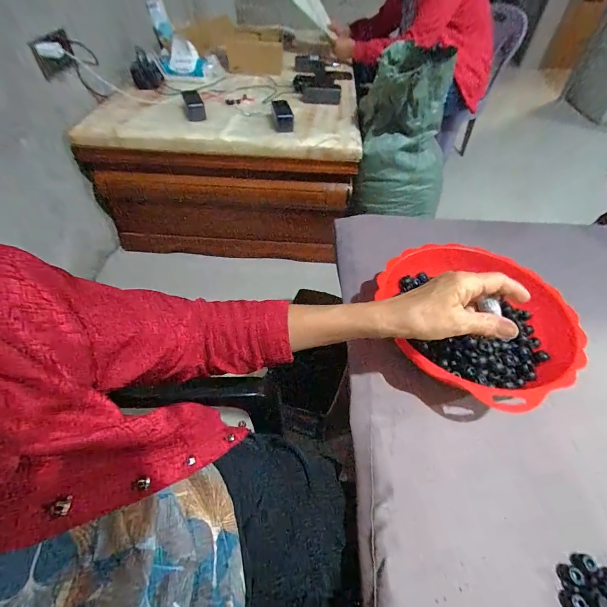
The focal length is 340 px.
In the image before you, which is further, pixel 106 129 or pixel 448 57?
pixel 106 129

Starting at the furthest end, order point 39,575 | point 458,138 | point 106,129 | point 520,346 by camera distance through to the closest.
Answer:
point 458,138 → point 106,129 → point 520,346 → point 39,575

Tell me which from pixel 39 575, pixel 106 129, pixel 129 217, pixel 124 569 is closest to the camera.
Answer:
pixel 39 575

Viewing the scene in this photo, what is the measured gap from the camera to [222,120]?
3.758 feet

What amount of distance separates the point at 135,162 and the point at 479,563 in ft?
4.291

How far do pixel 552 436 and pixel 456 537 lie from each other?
0.177 meters

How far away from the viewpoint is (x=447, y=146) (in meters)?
2.047

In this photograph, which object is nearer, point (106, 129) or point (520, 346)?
point (520, 346)

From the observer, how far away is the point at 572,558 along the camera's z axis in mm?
316

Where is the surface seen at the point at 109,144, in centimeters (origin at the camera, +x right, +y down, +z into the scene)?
(-62.9, -51.5, 109.1)

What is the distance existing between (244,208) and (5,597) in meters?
1.209

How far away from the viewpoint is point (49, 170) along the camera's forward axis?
107.6cm

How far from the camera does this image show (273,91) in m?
1.329

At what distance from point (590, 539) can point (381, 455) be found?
0.209 metres

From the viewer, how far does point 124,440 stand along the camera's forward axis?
0.264 metres

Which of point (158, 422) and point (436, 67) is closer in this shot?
point (158, 422)

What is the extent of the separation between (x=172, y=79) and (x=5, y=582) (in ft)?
5.642

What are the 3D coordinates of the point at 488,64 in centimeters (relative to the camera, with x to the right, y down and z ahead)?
(89.6, -115.3, 162.4)

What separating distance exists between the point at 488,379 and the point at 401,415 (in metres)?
0.106

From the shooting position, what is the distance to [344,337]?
1.114 ft

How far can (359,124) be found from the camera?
115.1 centimetres

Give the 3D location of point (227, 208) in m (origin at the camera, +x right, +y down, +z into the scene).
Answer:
(-0.287, -0.358, 1.266)

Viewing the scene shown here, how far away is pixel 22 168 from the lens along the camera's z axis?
1.030 m
